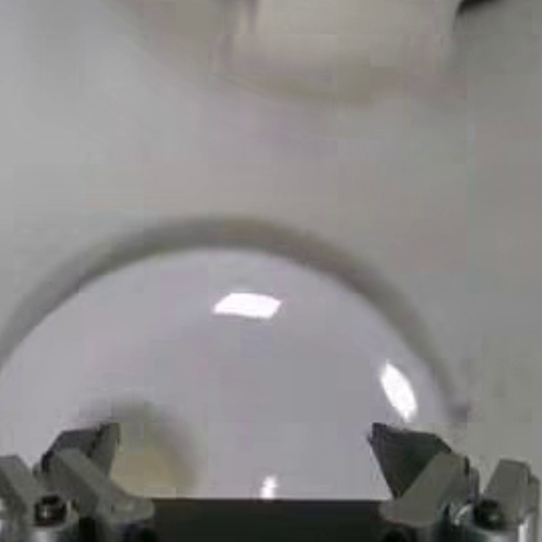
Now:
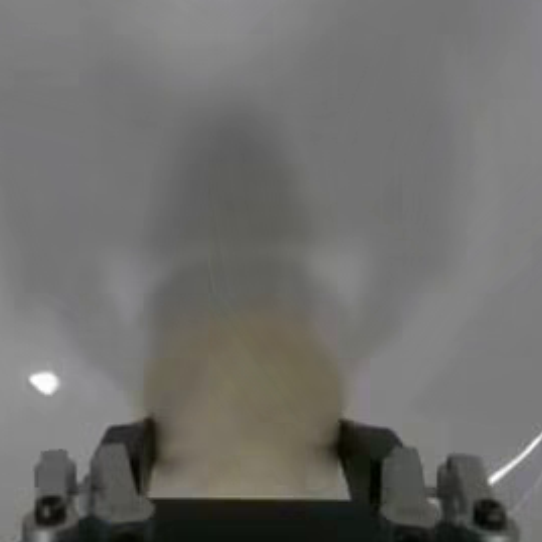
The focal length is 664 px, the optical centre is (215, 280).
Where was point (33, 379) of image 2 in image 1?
out of view
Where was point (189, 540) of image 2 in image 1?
on the gripper
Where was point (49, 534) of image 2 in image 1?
on the gripper
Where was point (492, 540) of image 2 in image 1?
on the gripper
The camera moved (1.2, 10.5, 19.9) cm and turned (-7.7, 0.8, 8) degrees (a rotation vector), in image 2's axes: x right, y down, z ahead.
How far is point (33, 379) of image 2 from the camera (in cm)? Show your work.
In image 1: out of view, so can't triangulate
Depth ≈ 23.6 cm
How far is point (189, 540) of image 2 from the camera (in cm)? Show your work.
In image 1: it moves with the camera, so can't triangulate
Depth ≈ 15.0 cm
